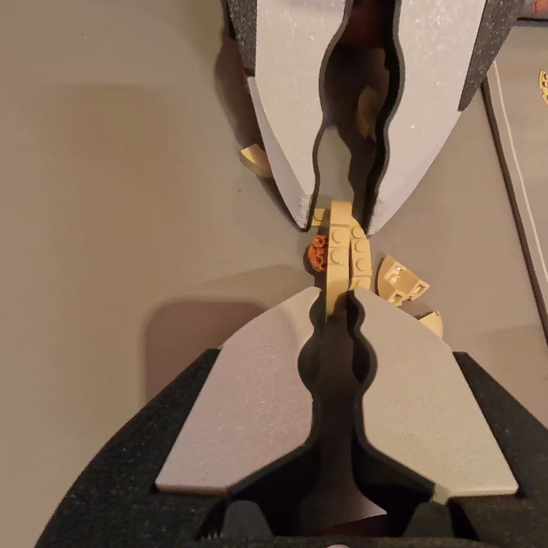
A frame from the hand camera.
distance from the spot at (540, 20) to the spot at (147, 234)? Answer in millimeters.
Somewhere around 240 mm.

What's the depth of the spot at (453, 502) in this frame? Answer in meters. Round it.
Maybe 0.05 m.

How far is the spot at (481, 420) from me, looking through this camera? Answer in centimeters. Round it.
Maybe 7 cm.

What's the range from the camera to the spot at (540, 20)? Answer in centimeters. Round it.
I'd estimate 20 cm.

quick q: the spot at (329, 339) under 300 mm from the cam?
yes

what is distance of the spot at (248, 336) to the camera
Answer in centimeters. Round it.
Roughly 10 cm from the viewpoint.

